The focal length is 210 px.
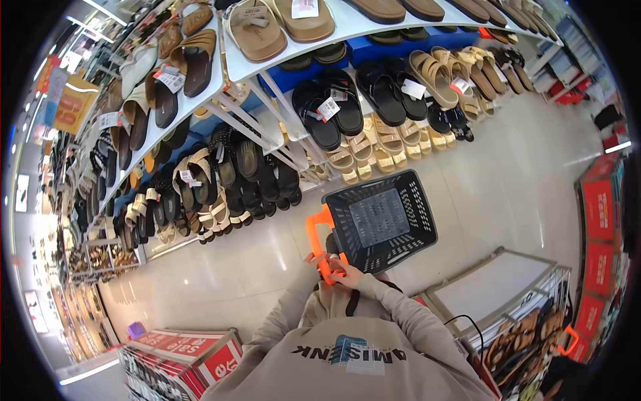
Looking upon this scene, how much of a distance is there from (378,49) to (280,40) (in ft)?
1.575

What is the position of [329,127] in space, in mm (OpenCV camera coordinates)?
(14, -215, 552)

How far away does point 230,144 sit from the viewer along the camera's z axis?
581 millimetres

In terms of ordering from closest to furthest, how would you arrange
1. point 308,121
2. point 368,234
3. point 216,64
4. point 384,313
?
point 216,64
point 384,313
point 308,121
point 368,234

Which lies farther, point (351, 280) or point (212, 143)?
point (212, 143)

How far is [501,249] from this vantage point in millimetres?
1147

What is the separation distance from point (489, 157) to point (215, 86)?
1.681 metres

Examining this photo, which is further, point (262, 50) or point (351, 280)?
point (351, 280)

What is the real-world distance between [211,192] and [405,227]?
113.2 cm

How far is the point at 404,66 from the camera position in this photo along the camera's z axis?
0.548m

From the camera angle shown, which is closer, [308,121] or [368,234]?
[308,121]

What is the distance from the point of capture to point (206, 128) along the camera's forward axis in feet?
2.004

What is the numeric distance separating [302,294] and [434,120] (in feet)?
2.927

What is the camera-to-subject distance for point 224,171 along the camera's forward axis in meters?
0.598

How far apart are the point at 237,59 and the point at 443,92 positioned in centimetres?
57.0

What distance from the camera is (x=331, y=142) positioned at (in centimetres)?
54.8

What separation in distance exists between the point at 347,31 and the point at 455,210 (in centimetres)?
141.9

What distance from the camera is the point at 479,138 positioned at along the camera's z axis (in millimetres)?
1127

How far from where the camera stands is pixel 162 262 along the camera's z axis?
66.84 inches

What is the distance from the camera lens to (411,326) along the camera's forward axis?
0.389 meters

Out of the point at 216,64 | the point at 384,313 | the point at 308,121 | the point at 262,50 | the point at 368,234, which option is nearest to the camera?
the point at 262,50

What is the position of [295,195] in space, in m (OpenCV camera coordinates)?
(-0.181, -0.056, 1.289)

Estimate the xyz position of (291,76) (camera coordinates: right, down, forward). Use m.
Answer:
(-0.106, -0.400, 0.553)
